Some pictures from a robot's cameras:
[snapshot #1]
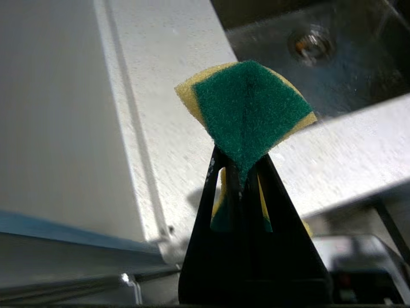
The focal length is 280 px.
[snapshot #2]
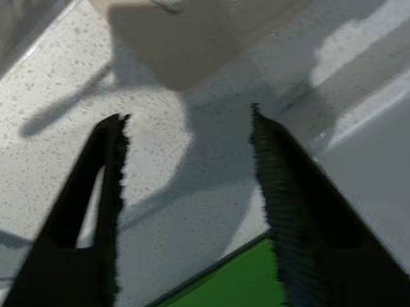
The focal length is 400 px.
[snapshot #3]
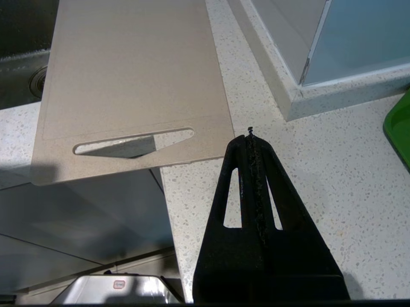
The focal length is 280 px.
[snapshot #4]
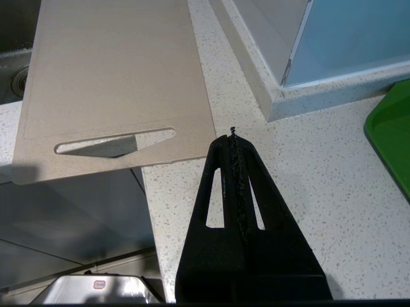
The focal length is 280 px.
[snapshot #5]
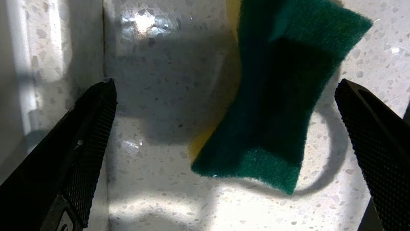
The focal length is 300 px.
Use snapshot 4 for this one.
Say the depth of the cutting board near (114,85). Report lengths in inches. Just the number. 16.0
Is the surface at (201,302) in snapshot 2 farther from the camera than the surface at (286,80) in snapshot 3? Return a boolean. true
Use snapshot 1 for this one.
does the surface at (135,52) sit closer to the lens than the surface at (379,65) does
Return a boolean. true
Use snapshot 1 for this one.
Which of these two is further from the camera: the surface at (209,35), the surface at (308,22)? surface at (308,22)
